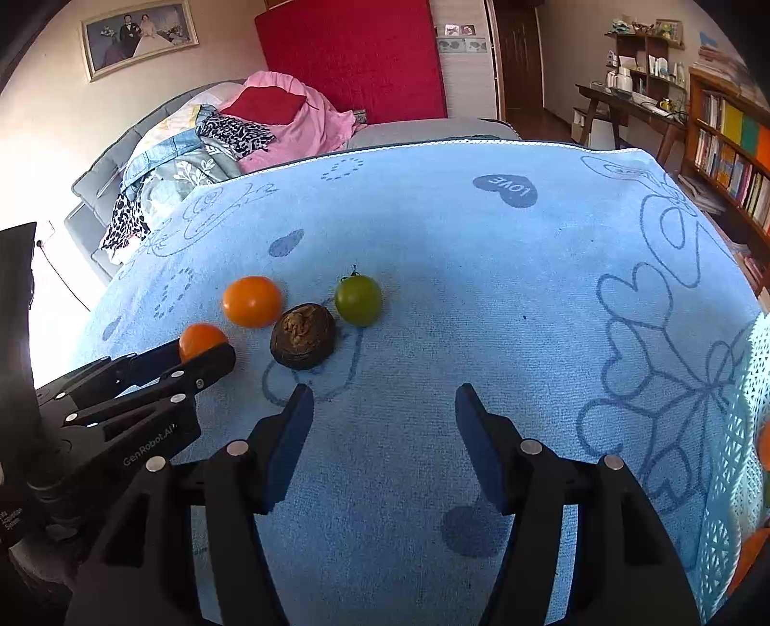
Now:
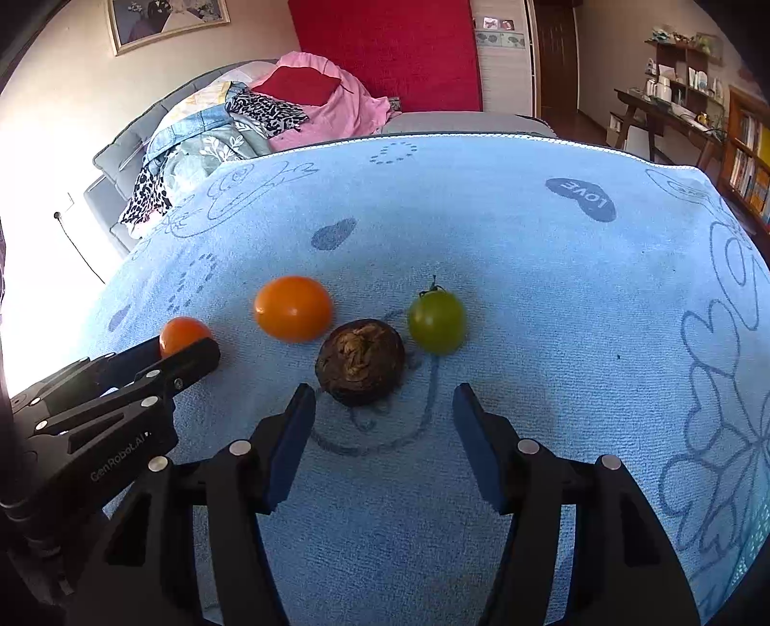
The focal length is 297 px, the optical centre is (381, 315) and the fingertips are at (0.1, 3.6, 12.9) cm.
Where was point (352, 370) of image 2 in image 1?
[294, 341]
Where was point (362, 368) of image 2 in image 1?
[301, 337]
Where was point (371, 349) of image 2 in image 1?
[307, 323]
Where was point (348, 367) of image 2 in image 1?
[292, 339]
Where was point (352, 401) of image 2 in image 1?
[296, 367]
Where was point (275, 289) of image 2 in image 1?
[237, 287]
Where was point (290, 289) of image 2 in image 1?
[249, 286]
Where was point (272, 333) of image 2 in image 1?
[237, 323]
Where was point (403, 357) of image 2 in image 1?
[334, 331]
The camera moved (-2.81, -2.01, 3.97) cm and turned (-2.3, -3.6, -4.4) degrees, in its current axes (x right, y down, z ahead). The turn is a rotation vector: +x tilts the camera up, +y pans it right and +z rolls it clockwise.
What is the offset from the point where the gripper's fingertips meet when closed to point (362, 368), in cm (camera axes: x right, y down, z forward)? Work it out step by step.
Match in image 1: (301, 337)
Lens distortion: small
With the camera's turn undone = (301, 337) rotated by (2.3, 3.6, 4.4) degrees = (320, 319)
Parallax in y = 319 - 368 = -49 px
Pixels from centre = 319 - 315 = 4 px
Depth = (focal length · move down - pixels from centre · move ahead) / parallax = (297 · (-2.01) - 4 · 3.97) / (-49) = (-596.97 - 15.88) / (-49) = -612.85 / (-49) = 12.5 cm
Right of the camera = (x - centre x) · depth / focal length = (362 - 381) · 12.5 / 297 = -0.8 cm
Down from the camera = (y - centre y) · depth / focal length = (368 - 315) · 12.5 / 297 = 2.2 cm
Offset = (right, down, depth) - fingertips = (-0.8, 2.2, 12.5) - (0.1, 3.6, 12.9) = (-0.9, -1.4, -0.4) cm
Between the fingers? maybe
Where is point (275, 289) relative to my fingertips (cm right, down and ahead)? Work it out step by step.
Match in image 1: (237, 287)
Lens distortion: too large to triangulate
Estimated depth ≈ 14.8 cm
Right of the camera ≈ -5.5 cm
Down from the camera ≈ -1.4 cm
Offset = (right, down, depth) - fingertips = (-5.5, -1.4, 14.8) - (0.1, 3.6, 12.9) = (-5.6, -5.0, 1.9) cm
Between the fingers? no
